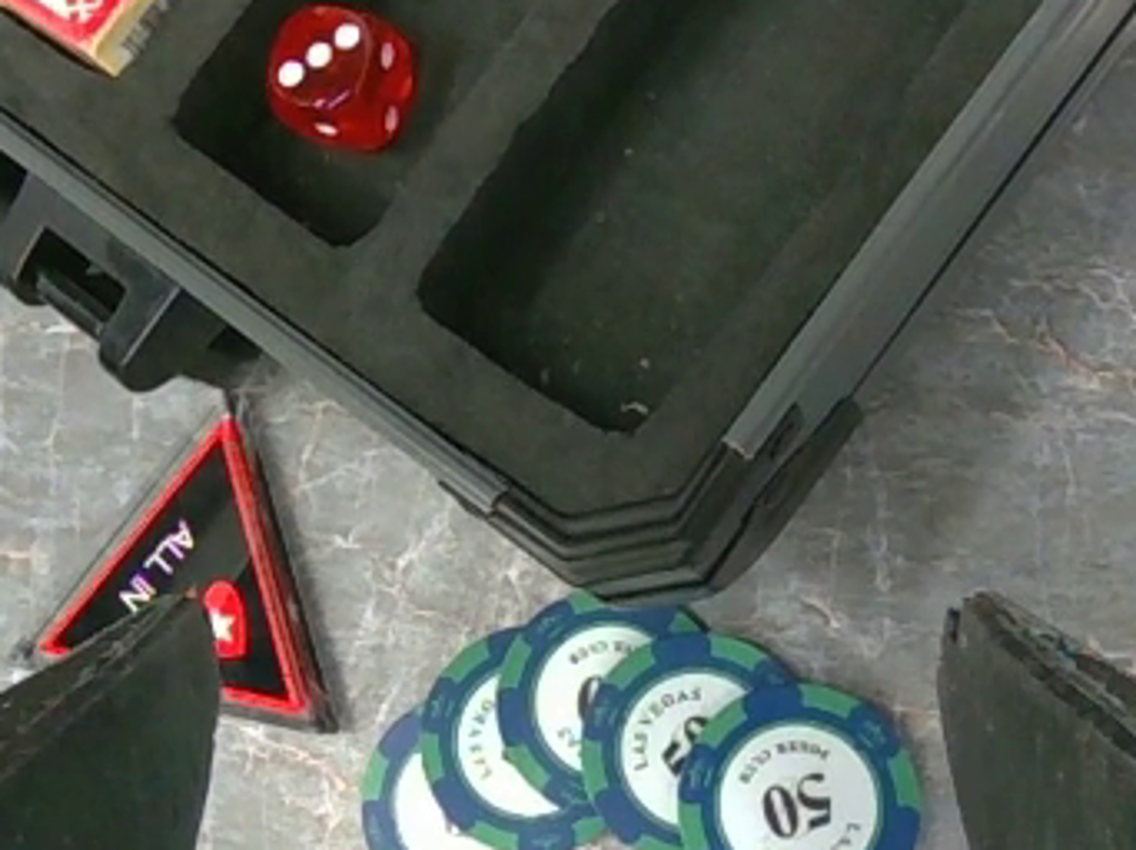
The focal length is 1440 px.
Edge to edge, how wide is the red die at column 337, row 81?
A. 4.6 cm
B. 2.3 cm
B. 2.3 cm
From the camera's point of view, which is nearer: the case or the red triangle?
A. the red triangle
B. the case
B. the case
